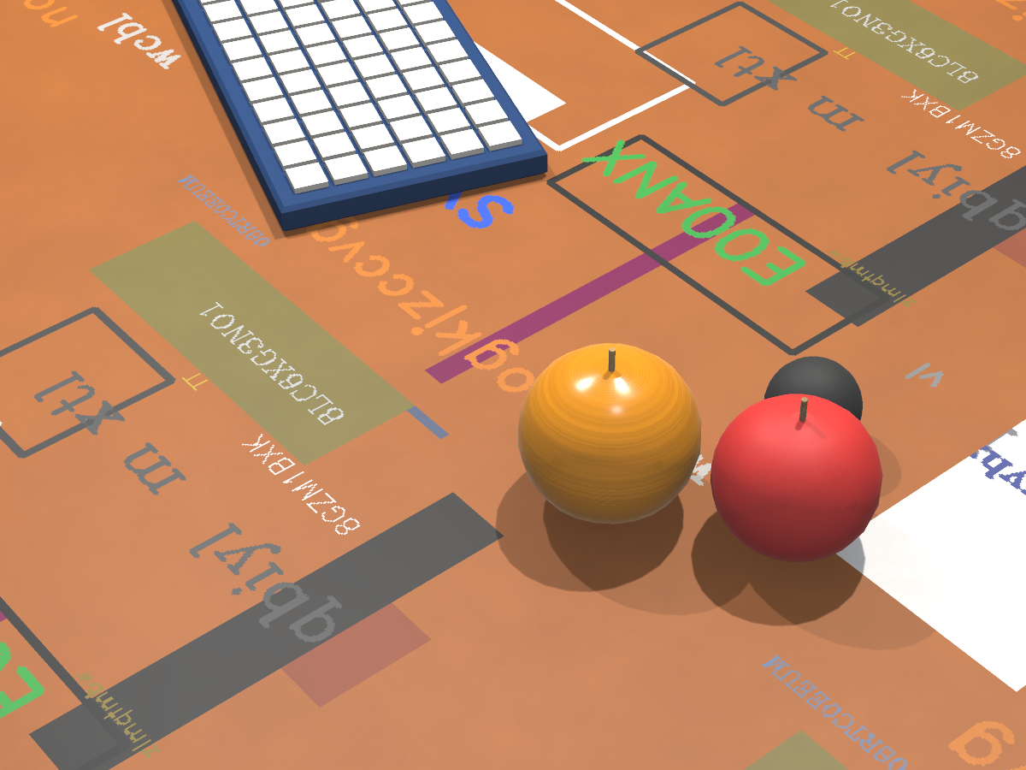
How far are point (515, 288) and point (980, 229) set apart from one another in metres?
0.218

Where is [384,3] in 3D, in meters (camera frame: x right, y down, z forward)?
(-0.066, -0.195, 1.136)

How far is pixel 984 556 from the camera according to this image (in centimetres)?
86.3

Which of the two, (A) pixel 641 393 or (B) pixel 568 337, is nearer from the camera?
(A) pixel 641 393

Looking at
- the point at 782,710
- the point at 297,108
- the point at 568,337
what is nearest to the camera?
the point at 782,710

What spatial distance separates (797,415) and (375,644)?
180 mm

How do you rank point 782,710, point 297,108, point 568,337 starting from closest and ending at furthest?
1. point 782,710
2. point 568,337
3. point 297,108

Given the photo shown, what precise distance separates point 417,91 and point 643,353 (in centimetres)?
27.2

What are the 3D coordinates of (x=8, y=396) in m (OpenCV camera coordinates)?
(-0.213, 0.005, 0.936)

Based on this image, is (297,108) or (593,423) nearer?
(593,423)

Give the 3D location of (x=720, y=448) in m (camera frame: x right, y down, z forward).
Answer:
(0.079, 0.024, 0.846)

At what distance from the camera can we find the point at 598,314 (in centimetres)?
97.5

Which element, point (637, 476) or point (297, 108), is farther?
point (297, 108)

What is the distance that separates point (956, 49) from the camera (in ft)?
3.715

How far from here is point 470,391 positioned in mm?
937

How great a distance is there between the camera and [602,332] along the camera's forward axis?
3.169 ft

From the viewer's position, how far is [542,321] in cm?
97.2

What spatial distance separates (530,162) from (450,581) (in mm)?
263

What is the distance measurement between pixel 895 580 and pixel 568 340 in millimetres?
189

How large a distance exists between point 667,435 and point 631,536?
0.175 feet

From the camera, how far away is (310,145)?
104.8 centimetres

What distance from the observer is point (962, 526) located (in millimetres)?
875

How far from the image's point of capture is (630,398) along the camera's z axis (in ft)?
2.748
